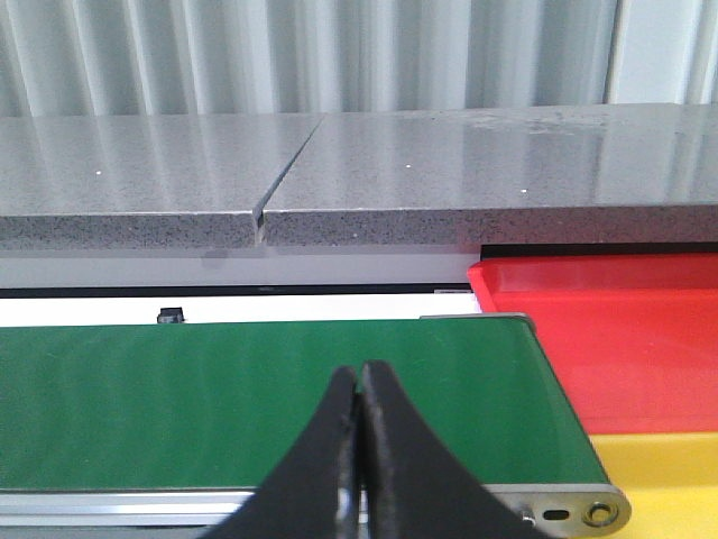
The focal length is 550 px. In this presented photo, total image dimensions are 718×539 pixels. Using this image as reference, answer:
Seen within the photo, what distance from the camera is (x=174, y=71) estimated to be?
3.288 ft

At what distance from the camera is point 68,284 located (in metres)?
0.578

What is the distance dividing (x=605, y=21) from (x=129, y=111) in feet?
2.827

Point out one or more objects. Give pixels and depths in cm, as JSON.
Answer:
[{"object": "belt", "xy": [268, 399], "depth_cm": 30.3}, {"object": "red tray", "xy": [628, 338], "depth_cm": 46.1}, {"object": "yellow tray", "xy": [662, 478], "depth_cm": 31.5}]

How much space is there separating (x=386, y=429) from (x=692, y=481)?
1.017 ft

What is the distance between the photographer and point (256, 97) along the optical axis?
39.53 inches

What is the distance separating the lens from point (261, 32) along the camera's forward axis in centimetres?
95.5

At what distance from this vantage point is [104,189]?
0.601 m

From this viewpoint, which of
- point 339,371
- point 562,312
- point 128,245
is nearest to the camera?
point 339,371

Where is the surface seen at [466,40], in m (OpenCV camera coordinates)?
(0.175, -0.367, 0.938)

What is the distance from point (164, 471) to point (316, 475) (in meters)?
0.215

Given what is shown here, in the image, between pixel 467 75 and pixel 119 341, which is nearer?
pixel 119 341

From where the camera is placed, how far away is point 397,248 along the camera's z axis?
54.0cm

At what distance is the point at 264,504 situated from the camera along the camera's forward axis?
68mm

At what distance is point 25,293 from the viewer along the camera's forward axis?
585mm

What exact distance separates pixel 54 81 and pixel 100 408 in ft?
3.055

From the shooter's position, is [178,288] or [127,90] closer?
[178,288]

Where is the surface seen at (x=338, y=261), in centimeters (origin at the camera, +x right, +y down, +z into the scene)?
(-2.5, 0.3, 55.0)
